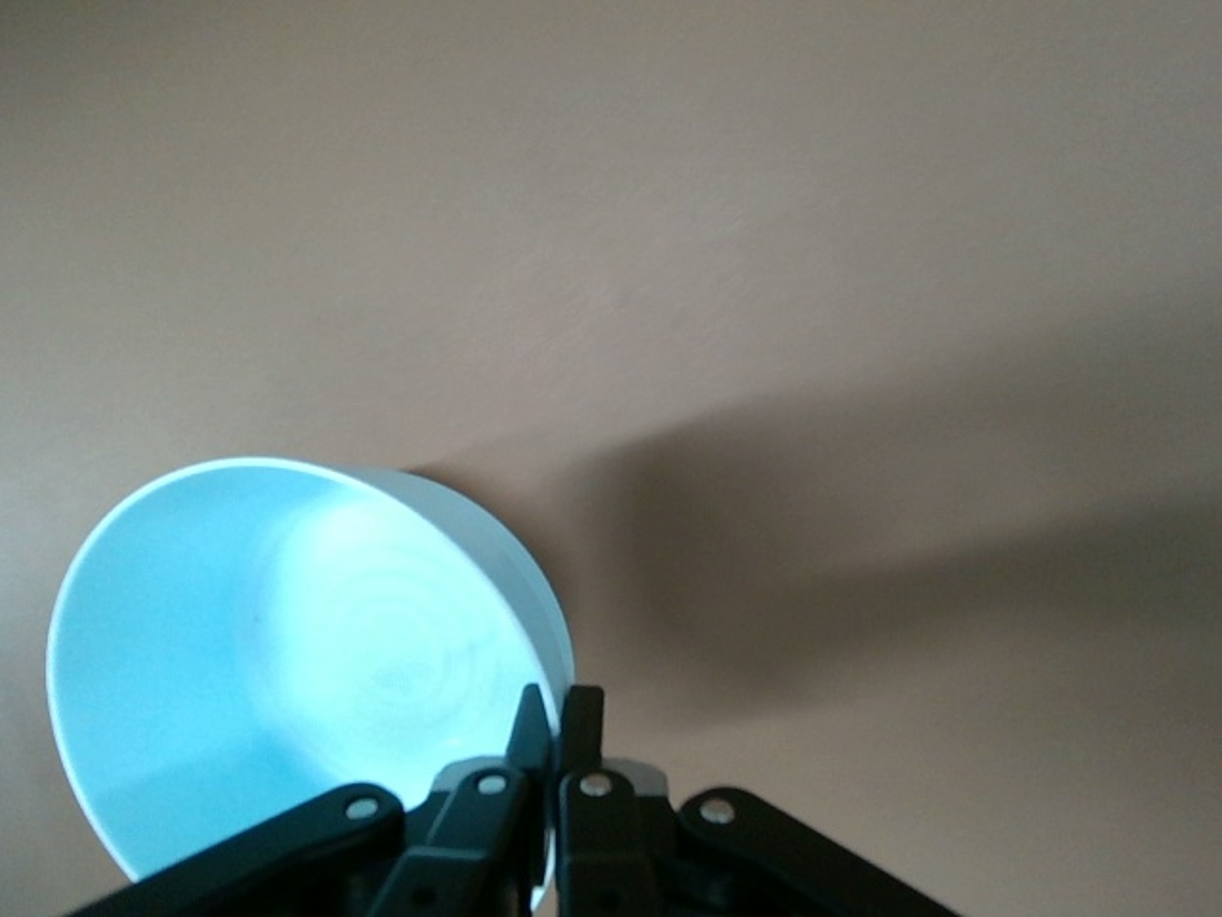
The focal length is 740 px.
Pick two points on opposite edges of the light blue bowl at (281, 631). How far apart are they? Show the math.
Real span ~ 10.8 cm
Edges: (50, 703), (541, 572)
Span in the image = sqrt((541 - 50)**2 + (703 - 572)**2) = 508 px
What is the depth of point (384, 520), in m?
0.189
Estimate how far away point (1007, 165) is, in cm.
23.9
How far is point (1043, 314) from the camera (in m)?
0.243
